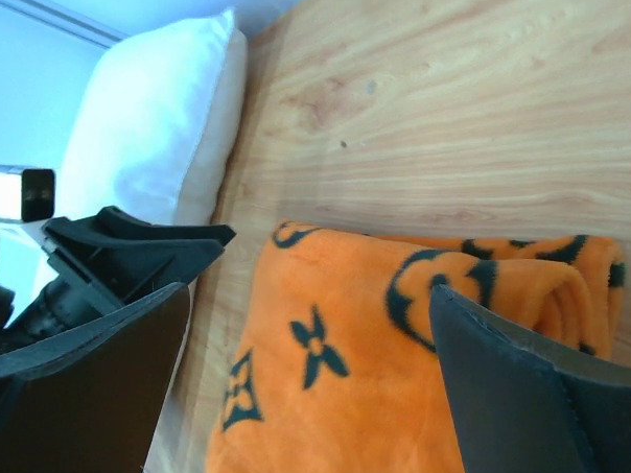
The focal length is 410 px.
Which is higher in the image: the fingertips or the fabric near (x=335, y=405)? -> The fingertips.
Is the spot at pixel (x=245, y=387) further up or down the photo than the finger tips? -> Down.
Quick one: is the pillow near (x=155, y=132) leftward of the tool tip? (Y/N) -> Y.
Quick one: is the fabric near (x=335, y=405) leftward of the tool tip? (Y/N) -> N.
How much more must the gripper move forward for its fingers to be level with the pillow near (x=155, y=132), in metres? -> 0.338 metres.
